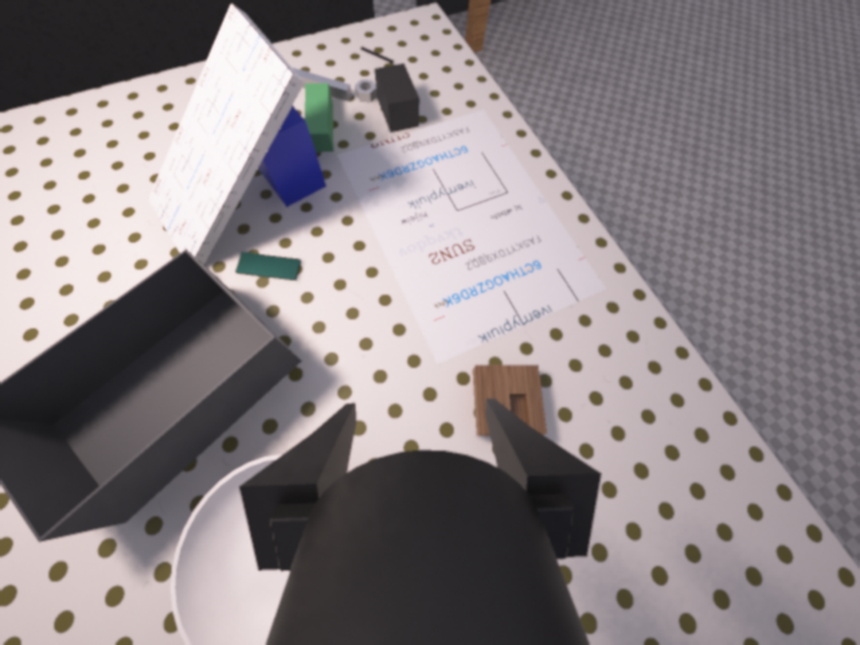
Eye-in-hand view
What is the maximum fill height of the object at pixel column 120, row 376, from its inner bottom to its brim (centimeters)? 7 centimetres
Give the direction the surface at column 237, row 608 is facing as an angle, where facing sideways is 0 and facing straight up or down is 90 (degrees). 59 degrees
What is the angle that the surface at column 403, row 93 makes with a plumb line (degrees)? 89 degrees
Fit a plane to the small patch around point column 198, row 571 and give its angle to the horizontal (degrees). 47 degrees
